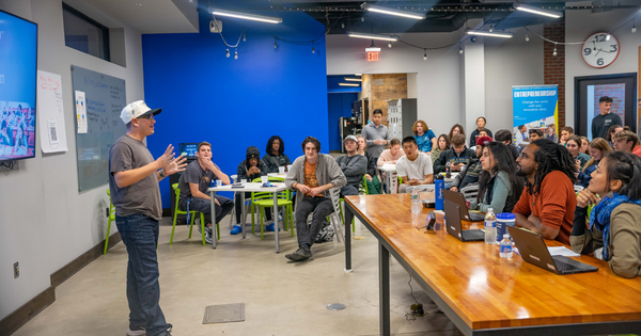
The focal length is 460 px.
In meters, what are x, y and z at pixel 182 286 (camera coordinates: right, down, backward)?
(-1.25, 1.07, -4.14)

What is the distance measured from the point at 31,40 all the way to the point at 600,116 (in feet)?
29.2

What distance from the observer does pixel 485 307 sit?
1.52m

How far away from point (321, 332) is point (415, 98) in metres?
7.99

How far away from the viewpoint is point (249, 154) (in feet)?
21.4

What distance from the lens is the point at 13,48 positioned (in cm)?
306

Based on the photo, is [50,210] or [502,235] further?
[50,210]

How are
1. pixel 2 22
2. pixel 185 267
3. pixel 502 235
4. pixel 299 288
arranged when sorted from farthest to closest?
pixel 185 267
pixel 299 288
pixel 2 22
pixel 502 235

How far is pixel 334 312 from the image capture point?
11.2ft

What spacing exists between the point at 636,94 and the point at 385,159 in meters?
5.54

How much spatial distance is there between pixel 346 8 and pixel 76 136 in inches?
194

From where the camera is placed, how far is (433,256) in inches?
84.5

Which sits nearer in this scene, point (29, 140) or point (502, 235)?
point (502, 235)

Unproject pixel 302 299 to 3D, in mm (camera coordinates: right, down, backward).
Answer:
(-142, 1061, -3707)

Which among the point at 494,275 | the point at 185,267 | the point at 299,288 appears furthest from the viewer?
the point at 185,267

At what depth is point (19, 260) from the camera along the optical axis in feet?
10.8

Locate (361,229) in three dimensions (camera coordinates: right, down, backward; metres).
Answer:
(0.56, 0.85, -6.27)

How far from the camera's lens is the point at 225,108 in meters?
7.99

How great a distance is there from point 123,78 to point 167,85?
120 centimetres

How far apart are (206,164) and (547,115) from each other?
745 cm

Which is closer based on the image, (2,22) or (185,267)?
(2,22)

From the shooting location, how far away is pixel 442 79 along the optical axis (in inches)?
395

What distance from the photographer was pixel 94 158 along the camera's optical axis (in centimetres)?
534
